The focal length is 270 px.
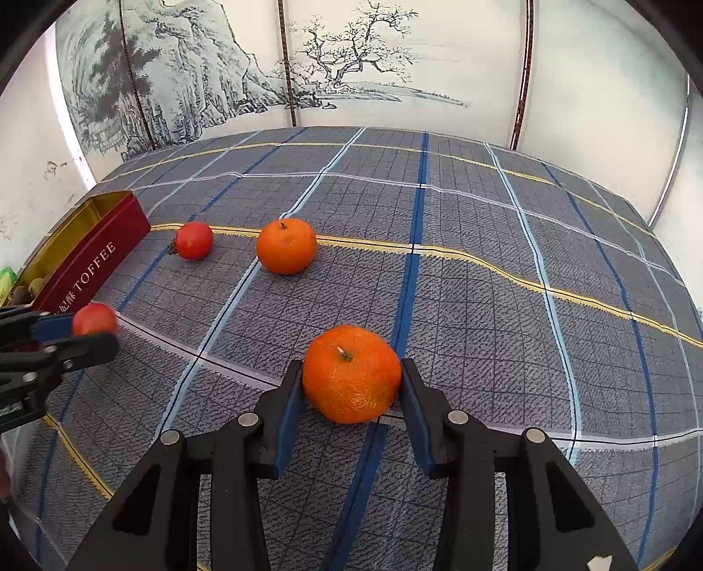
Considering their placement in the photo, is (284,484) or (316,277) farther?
(316,277)

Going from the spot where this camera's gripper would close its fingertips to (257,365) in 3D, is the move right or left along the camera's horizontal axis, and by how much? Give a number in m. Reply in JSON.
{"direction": "left", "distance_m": 0.049}

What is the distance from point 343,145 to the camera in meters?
0.331

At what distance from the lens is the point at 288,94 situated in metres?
0.475

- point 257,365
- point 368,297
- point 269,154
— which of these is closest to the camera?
point 257,365

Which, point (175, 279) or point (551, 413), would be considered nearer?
point (551, 413)

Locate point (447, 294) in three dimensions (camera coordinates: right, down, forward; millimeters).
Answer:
(59, -2, 156)

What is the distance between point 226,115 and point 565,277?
0.747 metres

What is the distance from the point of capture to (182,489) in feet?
0.158

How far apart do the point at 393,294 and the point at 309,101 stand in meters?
0.556

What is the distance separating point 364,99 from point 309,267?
0.483m

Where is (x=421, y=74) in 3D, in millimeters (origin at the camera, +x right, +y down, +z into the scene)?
(138, -435, 377)

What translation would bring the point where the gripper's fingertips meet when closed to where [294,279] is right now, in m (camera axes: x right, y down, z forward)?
(-0.037, -0.049, 0.041)

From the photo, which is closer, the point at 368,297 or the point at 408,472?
the point at 408,472

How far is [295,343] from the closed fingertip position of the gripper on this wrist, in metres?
0.034

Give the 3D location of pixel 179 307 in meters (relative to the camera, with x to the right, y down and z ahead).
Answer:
(-0.117, 0.006, 0.160)

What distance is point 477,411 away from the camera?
0.110 metres

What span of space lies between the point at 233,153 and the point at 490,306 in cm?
41.2

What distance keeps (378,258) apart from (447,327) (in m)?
0.066

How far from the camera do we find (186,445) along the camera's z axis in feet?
0.205

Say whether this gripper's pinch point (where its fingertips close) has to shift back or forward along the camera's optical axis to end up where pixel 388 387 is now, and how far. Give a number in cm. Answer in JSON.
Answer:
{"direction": "back", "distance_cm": 3.2}

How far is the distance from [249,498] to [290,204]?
227 millimetres

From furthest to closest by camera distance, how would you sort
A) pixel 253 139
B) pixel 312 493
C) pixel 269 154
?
1. pixel 253 139
2. pixel 269 154
3. pixel 312 493

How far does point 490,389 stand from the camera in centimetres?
11.6

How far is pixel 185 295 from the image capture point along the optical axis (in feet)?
0.546

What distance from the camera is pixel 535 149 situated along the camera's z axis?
399mm

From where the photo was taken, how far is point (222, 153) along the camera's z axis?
366 mm
